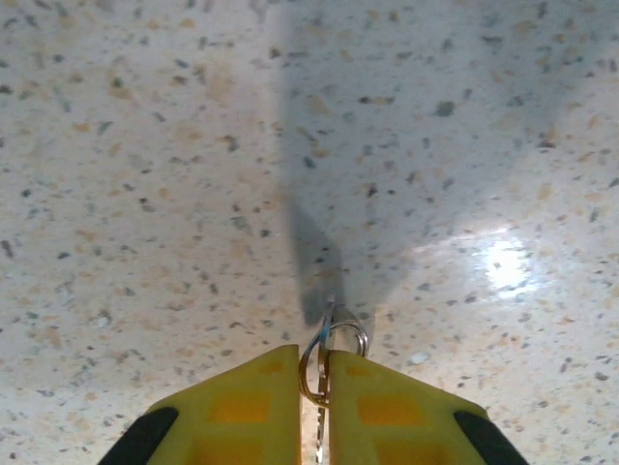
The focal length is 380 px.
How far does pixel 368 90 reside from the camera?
0.255 feet

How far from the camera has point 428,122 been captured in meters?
0.08

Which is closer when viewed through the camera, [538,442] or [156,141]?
[156,141]

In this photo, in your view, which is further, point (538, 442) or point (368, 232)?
point (538, 442)

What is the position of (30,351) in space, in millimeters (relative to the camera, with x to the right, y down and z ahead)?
(-72, 31, 96)

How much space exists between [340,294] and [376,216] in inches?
0.84

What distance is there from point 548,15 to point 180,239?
90mm

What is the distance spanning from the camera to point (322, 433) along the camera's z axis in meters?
0.10

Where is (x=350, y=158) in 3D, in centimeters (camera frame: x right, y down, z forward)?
(0.9, -1.6, 8.2)

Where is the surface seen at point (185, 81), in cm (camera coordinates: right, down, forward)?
(-2.5, -3.1, 7.6)

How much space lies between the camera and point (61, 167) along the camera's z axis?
0.08 m

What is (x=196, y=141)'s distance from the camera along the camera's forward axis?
80 mm

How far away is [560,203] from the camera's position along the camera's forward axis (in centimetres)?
8.6

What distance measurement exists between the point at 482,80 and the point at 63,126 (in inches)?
3.47

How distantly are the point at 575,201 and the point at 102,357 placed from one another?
0.12 meters

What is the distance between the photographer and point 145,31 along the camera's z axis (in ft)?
0.24

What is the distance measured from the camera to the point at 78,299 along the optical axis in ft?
0.30

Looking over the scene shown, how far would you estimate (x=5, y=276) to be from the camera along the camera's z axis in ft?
0.29
